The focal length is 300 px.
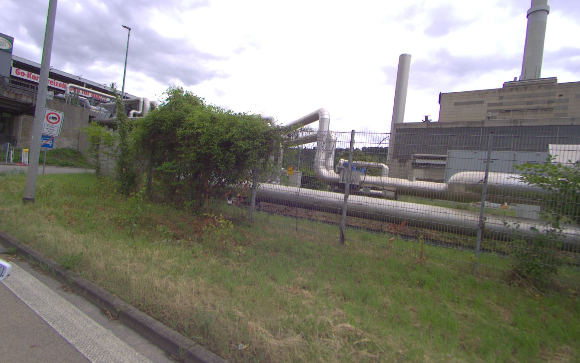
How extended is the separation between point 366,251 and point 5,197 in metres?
9.14

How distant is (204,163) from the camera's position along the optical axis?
28.0 feet

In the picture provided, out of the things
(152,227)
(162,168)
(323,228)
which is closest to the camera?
(152,227)

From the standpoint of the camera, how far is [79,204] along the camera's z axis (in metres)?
7.69

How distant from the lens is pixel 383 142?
606 centimetres

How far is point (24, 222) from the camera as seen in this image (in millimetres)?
5624

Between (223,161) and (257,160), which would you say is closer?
(257,160)

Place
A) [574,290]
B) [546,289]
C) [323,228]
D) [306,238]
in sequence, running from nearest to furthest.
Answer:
[574,290]
[546,289]
[306,238]
[323,228]

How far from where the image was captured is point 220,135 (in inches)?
303

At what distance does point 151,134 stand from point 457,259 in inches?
359

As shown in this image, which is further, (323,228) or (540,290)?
(323,228)

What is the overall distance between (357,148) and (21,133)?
3899 centimetres

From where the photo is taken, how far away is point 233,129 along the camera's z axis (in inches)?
336

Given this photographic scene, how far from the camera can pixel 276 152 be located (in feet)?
25.0

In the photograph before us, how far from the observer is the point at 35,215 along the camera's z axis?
6202 millimetres

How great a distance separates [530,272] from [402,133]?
3.10m

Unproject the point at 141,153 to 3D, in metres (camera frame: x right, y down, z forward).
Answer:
(-4.96, -1.14, 9.90)

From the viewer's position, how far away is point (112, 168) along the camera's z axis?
1341cm

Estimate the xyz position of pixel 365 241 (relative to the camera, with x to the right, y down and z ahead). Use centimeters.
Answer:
(176, 119, 706)

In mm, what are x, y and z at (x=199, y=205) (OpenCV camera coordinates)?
(-2725, 460, 8885)

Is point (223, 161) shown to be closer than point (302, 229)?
No

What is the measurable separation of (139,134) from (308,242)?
21.9 feet

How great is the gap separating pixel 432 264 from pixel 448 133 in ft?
7.80
